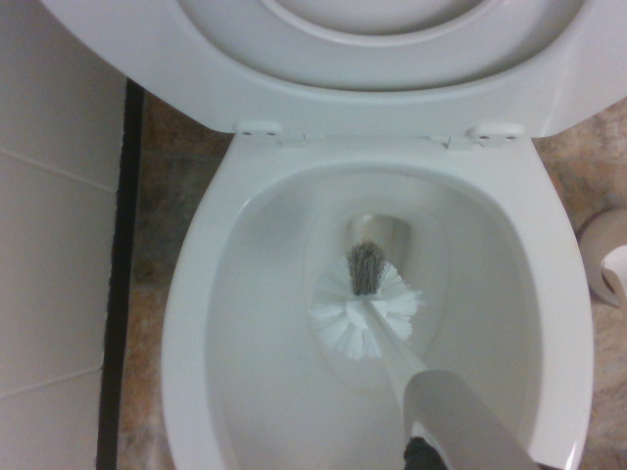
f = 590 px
The point at (299, 273) or the point at (543, 216), which one's closer?
(A) the point at (299, 273)
(B) the point at (543, 216)
Answer: (B) the point at (543, 216)
Depth reading at the white toilet near (187, 323)?
(A) 1787 millimeters
(B) 957 millimeters
(C) 3338 millimeters
(D) 512 millimeters
Answer: (D) 512 millimeters
Compute the depth of the point at (200, 405) in camera coordinates.
(A) 336 millimeters
(B) 508 millimeters
Answer: (B) 508 millimeters
How much distance separates the camera from the point at (382, 214)?
(A) 401 millimeters
(B) 776 millimeters
Answer: (B) 776 millimeters
Find the depth of the point at (142, 423).
(A) 1873 millimeters
(B) 1275 millimeters
(C) 2752 millimeters
(D) 868 millimeters
Answer: (D) 868 millimeters
Find out if the point at (467, 151) is farther than 300 millimeters from the camera
(A) Yes
(B) No
Answer: (A) Yes
